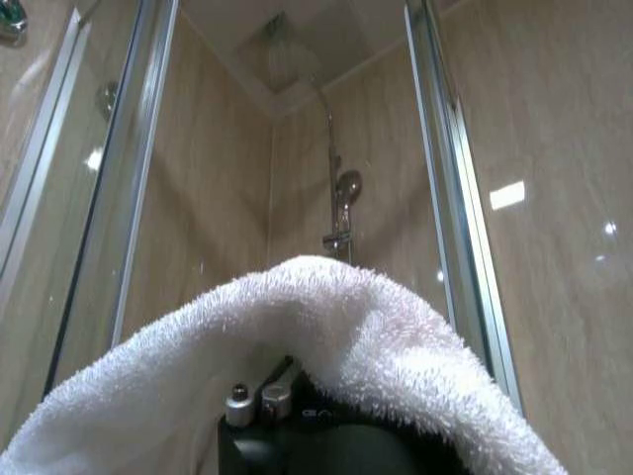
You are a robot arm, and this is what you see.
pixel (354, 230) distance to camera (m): 1.2
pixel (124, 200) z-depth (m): 0.5
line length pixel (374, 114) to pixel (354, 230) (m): 0.4
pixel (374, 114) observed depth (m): 1.3
